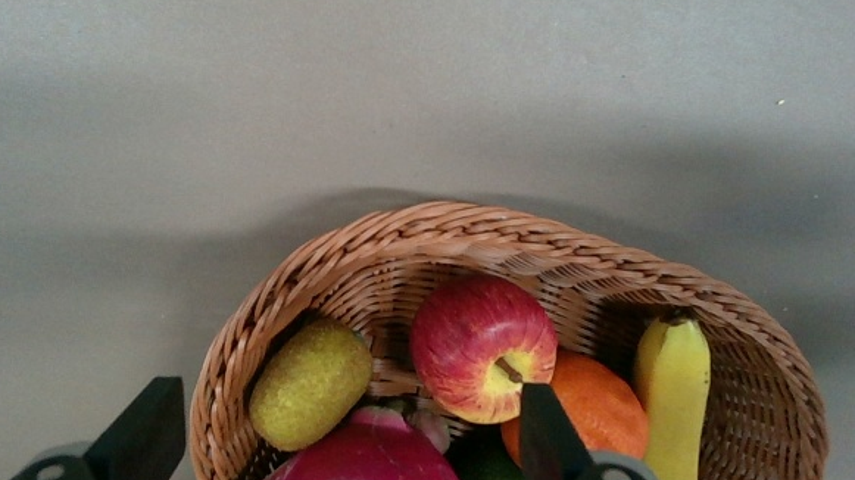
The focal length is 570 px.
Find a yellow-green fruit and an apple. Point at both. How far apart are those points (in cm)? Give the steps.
Yellow-green fruit: at (308, 383), depth ≈ 26.7 cm
Apple: at (483, 348), depth ≈ 26.3 cm
Gap across the image ≈ 8.3 cm
Depth gap = 26.7 - 26.3 = 0.4 cm
Total distance = √(gap across the image² + depth gap²) = √(8.3² + 0.4²) = 8.3 cm
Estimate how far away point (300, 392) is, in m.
0.266
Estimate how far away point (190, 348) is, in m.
0.331
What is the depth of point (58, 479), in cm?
10.2
